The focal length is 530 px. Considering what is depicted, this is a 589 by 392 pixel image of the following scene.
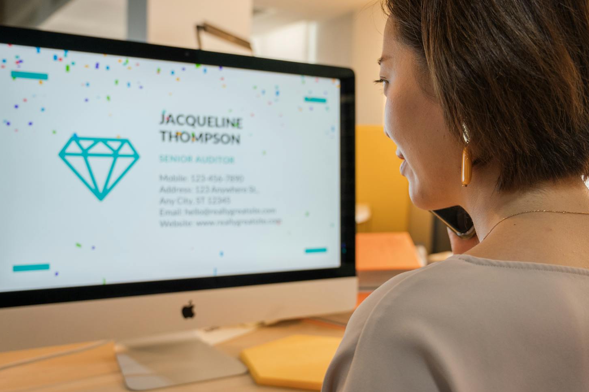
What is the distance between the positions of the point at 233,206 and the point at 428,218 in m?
1.00

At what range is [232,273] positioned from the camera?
35.4 inches

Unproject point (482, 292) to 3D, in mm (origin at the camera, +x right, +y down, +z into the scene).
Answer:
(150, 77, 419)

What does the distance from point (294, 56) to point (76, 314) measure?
608 cm

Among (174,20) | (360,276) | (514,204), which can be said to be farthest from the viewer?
(174,20)

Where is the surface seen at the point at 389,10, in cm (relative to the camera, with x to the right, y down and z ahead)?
(11, -21, 62)

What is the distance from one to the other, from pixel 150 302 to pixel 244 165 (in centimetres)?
26

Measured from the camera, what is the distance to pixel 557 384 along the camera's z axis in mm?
424

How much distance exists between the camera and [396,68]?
1.96 feet

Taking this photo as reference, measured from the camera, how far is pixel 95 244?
800mm

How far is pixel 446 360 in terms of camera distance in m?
0.39

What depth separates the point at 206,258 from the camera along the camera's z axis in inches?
34.5

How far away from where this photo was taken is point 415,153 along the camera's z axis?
60 centimetres

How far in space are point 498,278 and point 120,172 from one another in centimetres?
58

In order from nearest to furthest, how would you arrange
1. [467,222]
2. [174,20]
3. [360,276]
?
1. [467,222]
2. [360,276]
3. [174,20]

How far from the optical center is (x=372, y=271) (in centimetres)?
123

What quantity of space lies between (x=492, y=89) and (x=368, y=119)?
16.5 feet

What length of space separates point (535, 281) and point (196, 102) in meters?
0.60

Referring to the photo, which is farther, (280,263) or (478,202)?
(280,263)

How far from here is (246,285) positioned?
0.91 m

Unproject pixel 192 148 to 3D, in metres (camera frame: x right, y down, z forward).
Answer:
(-0.16, -0.08, 0.86)

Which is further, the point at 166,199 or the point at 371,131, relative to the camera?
the point at 371,131

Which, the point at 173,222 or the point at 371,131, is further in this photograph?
the point at 371,131
